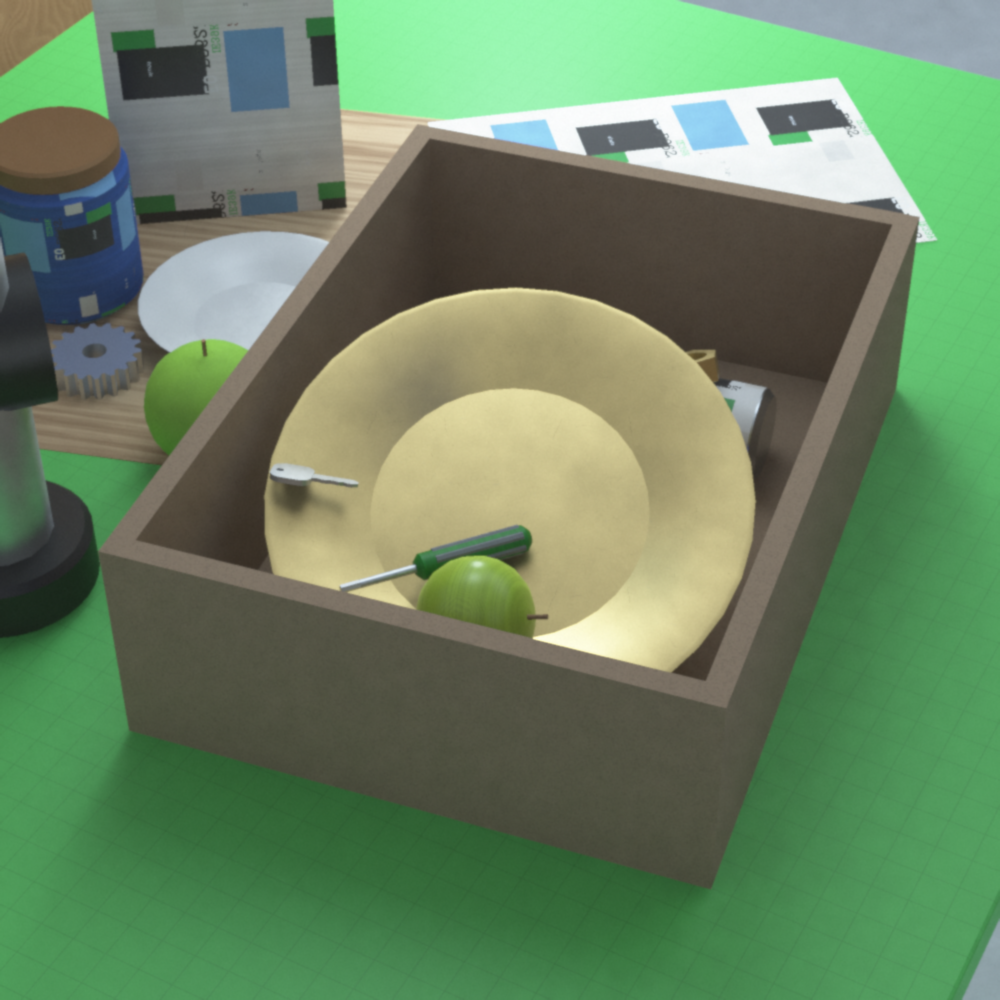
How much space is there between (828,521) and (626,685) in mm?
225

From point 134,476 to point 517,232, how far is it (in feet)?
0.88

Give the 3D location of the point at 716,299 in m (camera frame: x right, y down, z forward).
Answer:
(0.127, -0.117, 1.289)

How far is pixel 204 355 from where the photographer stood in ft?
3.98

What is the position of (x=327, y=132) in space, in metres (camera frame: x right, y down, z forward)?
(-0.111, -0.236, 1.411)

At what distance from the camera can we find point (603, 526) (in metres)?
1.11

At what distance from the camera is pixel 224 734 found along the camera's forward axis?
3.508 ft

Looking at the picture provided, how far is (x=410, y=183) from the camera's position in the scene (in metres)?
1.27

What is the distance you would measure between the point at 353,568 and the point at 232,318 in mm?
305

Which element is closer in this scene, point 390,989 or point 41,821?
point 390,989

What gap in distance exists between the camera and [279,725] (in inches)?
41.34

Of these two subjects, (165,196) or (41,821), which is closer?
(41,821)

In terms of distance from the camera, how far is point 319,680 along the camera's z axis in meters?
1.02

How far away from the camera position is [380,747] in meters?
1.03

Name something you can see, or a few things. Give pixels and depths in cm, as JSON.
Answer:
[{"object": "jar", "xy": [70, 211], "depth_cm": 129.6}, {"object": "screwdriver", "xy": [443, 554], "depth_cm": 108.0}]

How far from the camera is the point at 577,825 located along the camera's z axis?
3.345 ft

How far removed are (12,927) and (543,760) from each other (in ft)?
0.83

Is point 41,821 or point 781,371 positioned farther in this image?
point 781,371
